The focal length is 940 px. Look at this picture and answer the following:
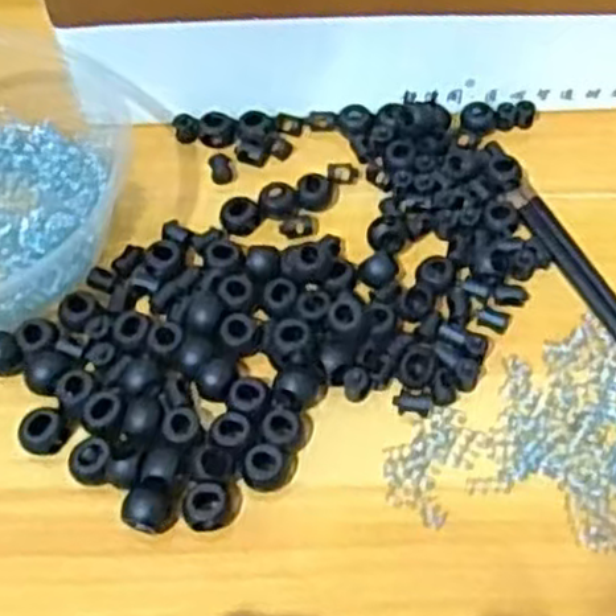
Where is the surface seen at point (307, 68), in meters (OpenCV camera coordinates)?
(-0.001, -0.115, 0.446)

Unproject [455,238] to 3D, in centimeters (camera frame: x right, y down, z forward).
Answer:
(6.6, -3.1, 41.8)

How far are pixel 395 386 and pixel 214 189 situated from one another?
0.133 m

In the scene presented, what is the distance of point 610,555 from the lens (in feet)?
1.139

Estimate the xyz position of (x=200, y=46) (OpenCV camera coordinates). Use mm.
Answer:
(-50, -121, 433)

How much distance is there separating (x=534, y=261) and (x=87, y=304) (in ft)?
0.628

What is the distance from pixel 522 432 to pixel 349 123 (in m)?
0.176

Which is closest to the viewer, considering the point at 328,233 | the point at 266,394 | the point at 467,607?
the point at 467,607

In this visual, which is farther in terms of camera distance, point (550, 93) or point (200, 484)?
point (550, 93)

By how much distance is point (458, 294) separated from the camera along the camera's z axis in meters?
0.402

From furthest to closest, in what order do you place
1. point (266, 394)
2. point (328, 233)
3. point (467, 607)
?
point (328, 233) → point (266, 394) → point (467, 607)

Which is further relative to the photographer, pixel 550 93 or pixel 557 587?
pixel 550 93

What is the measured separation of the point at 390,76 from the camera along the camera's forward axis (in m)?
0.447

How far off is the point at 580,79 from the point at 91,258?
0.808 ft

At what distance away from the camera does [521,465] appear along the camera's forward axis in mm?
366

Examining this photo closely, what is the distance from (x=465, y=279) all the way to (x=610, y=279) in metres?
0.066

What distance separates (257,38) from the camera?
0.435m

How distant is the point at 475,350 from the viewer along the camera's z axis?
1.263ft

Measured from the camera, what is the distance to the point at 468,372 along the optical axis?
381 mm

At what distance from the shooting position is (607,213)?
0.431 metres

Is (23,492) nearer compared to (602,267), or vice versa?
(23,492)

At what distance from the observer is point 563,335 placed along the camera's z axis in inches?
15.59

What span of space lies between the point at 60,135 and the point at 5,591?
198 mm
